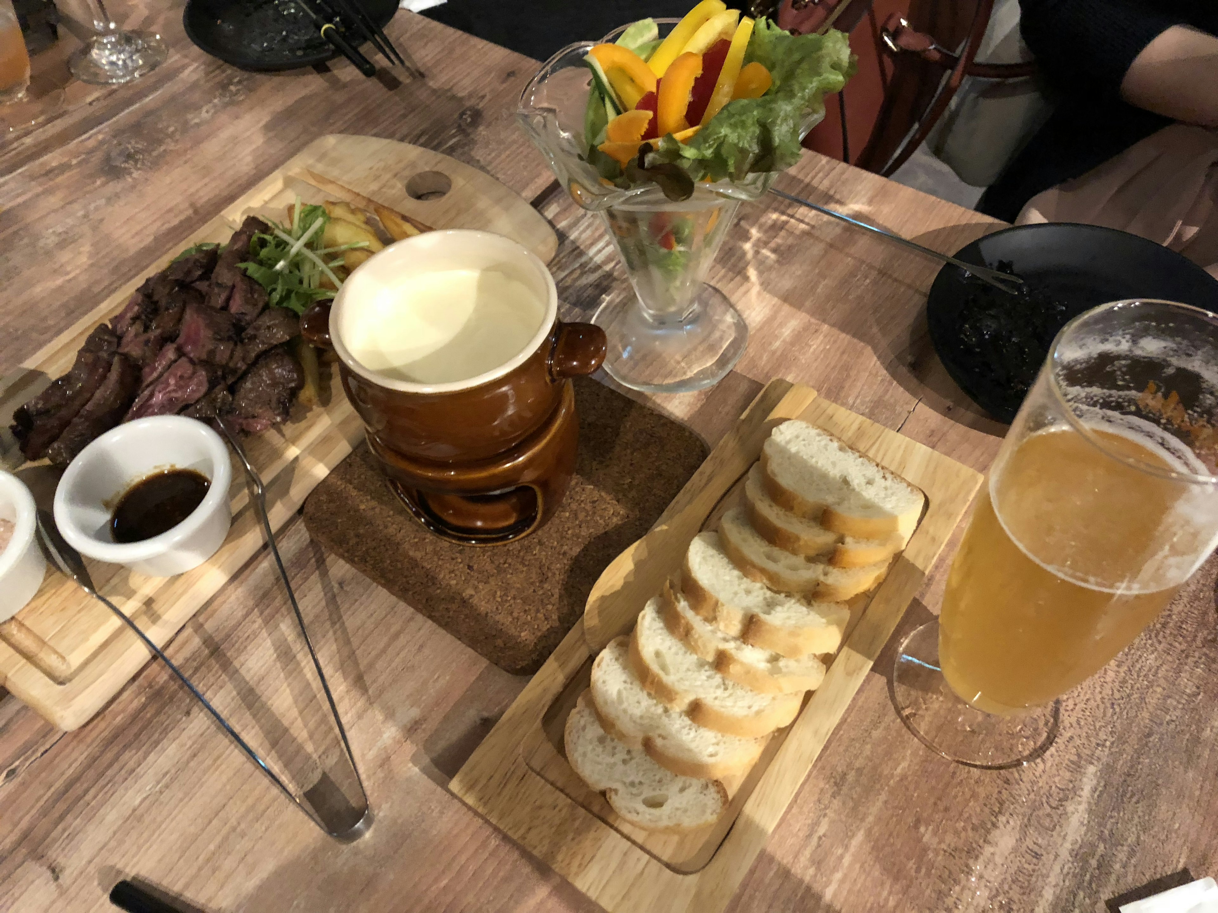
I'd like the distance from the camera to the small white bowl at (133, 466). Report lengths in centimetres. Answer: The depth is 41.2 cm.
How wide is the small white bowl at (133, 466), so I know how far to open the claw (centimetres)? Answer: Something like 7.7 cm.
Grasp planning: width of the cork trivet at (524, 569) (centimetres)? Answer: 15.3 cm wide.
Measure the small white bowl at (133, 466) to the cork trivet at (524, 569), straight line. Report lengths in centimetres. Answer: ~17.8 cm
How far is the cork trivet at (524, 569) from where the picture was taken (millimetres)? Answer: About 402 mm.
